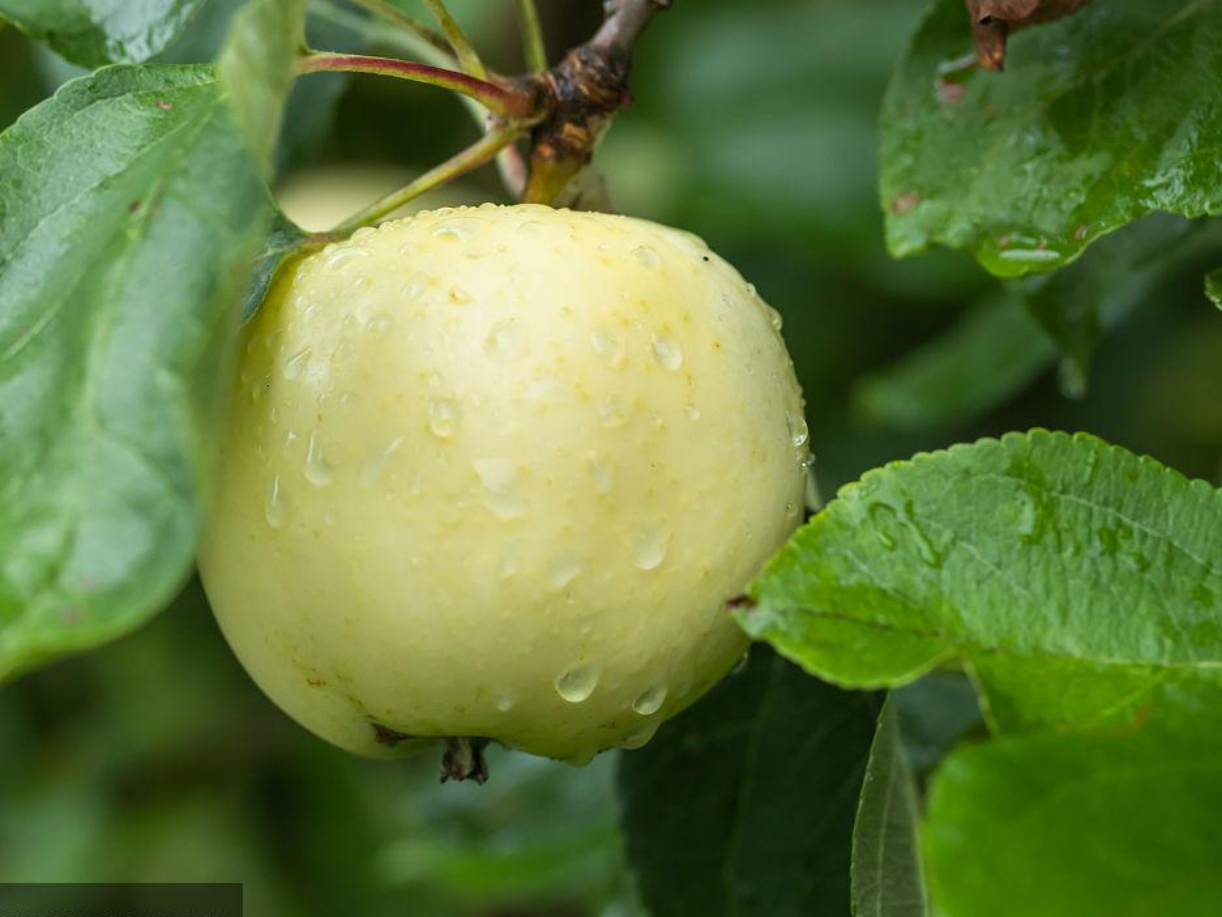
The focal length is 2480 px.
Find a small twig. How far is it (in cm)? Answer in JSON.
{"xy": [432, 76], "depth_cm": 30.6}
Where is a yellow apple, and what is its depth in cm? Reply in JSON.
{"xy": [501, 480], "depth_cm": 28.1}
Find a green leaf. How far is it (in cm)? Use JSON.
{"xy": [60, 380], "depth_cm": 26.1}
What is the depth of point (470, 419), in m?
0.281
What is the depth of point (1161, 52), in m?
0.322
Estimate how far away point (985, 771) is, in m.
0.245
